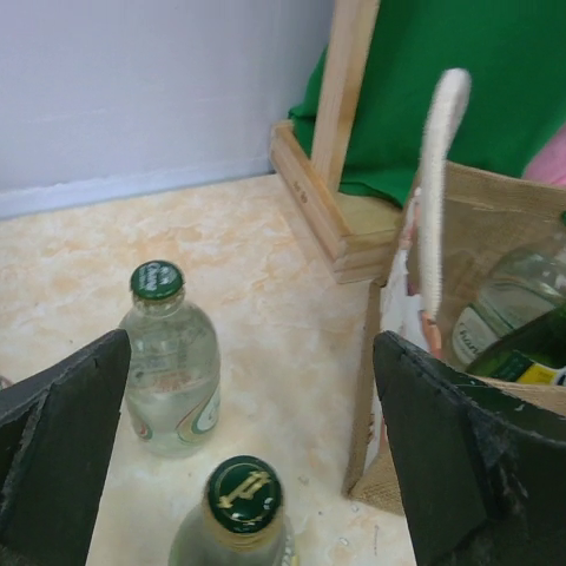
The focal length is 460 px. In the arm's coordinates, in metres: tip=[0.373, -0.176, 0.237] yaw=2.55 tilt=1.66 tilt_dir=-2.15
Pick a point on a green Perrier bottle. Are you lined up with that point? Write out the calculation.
Green Perrier bottle: pixel (561, 347)
Where the gripper would land, going straight down: (241, 547)
Offset right in the picture ~ 0.174 m
Offset up in the picture ~ 0.067 m
Picture right, in the arm's axes = (cos(yaw), sin(yaw)) = (cos(2.55), sin(2.55)) = (-0.830, 0.558)
Picture up, in the arm's axes = (-sin(yaw), cos(yaw)) = (-0.558, -0.830)
Move = offset right * picture right + offset up * picture up = 0.174 * (-0.830, 0.558) + 0.067 * (-0.558, -0.830) = (-0.182, 0.041) m
New position = tip + move = (0.373, -0.176) + (-0.182, 0.041) = (0.191, -0.135) m
Length of the move = sqrt((-0.182)**2 + 0.041**2) = 0.187 m
Lined up (within 0.02 m)? 0.187 >= 0.02, so no
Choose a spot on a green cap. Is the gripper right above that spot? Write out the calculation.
Green cap: pixel (157, 280)
Where the gripper would land, going straight down: (241, 547)
Offset right in the picture ~ -0.047 m
Offset up in the picture ~ 0.074 m
Picture right, in the arm's axes = (cos(yaw), sin(yaw)) = (cos(2.55), sin(2.55)) = (-0.830, 0.558)
Picture up, in the arm's axes = (-sin(yaw), cos(yaw)) = (-0.558, -0.830)
Move = offset right * picture right + offset up * picture up = -0.047 * (-0.830, 0.558) + 0.074 * (-0.558, -0.830) = (-0.002, -0.088) m
New position = tip + move = (0.373, -0.176) + (-0.002, -0.088) = (0.371, -0.264) m
Length of the move = sqrt((-0.002)**2 + (-0.088)**2) = 0.088 m
Lined up (within 0.02 m)? 0.088 >= 0.02, so no
